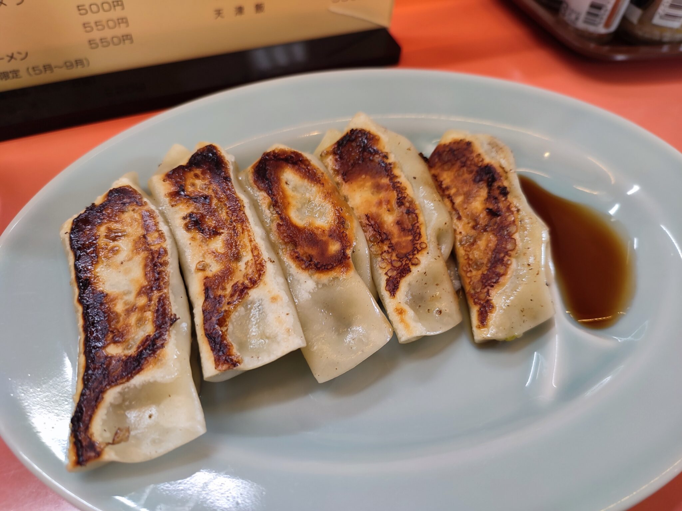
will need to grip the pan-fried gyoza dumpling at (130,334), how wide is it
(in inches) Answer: 1.3 inches
